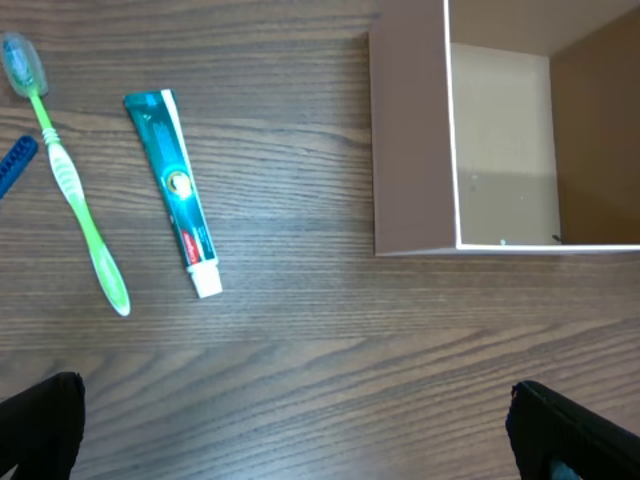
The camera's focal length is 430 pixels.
- Find any container. Give the pixel, then the depth in meters.
= x=411, y=147, 0.282 meters
- Which is nearer to the camera, would you say: the spot at pixel x=360, y=348 or the spot at pixel x=78, y=111?
= spot at pixel x=78, y=111
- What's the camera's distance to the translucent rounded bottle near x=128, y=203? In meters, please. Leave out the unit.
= not found
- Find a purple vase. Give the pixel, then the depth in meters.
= not found
